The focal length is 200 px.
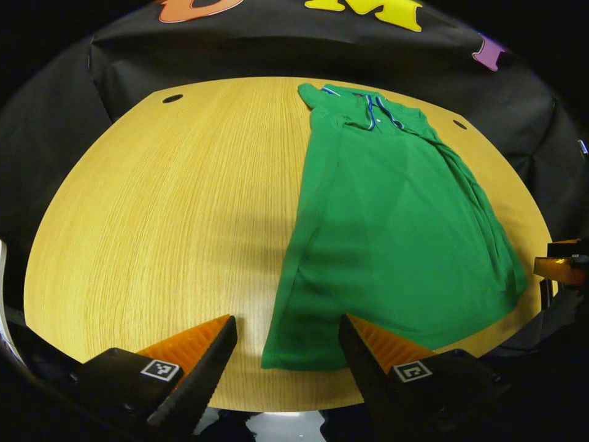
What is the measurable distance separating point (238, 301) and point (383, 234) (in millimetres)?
173

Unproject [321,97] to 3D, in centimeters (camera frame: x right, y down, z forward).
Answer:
(5.6, -29.2, 33.0)

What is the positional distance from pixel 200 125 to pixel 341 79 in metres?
0.454

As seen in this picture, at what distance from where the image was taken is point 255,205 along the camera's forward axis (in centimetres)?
21.7

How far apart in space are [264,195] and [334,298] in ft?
0.486

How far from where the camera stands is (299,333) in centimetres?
15.5

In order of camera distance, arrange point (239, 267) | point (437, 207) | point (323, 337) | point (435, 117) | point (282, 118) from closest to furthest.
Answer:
point (323, 337)
point (239, 267)
point (437, 207)
point (282, 118)
point (435, 117)

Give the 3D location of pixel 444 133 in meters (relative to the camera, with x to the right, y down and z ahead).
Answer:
(0.357, -0.239, 0.321)

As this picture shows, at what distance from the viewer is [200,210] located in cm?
20.7

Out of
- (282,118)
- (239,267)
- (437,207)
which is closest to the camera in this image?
(239,267)

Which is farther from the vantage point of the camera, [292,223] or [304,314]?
[292,223]

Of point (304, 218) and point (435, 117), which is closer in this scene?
point (304, 218)

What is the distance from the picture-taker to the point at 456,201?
0.748 feet

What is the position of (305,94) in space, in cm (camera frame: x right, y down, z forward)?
(2.3, -30.0, 33.2)

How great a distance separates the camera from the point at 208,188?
22.1 cm

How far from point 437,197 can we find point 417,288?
0.502 feet

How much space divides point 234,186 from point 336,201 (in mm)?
123

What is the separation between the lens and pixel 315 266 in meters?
0.187

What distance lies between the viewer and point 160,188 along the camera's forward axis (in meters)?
0.212

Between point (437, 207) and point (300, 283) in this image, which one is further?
point (437, 207)

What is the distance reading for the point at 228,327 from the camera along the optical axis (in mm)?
116

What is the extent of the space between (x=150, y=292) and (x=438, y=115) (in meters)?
0.758

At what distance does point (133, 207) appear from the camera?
0.195 meters
